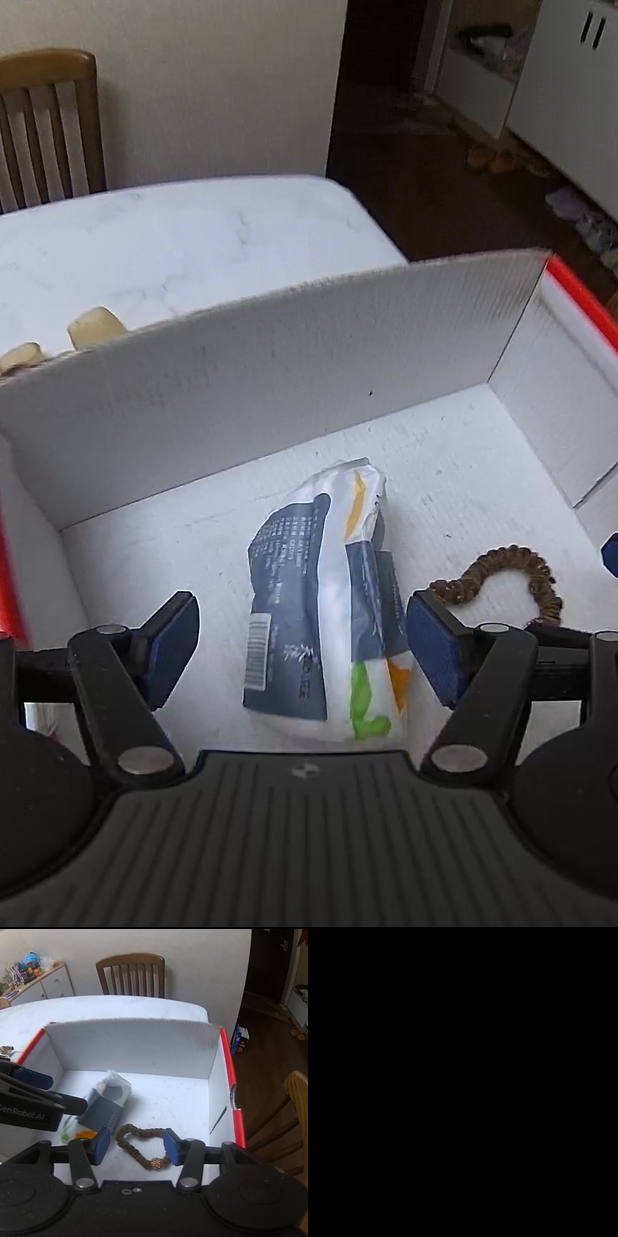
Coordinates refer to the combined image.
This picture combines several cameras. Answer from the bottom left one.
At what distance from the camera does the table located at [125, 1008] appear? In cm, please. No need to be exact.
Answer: ~46 centimetres
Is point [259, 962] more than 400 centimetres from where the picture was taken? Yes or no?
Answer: no
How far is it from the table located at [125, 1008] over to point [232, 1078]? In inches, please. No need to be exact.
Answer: ~15 inches
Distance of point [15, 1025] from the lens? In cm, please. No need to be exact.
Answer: ~49 centimetres
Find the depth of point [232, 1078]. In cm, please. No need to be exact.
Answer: ~16 centimetres
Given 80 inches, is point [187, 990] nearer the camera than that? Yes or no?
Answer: yes
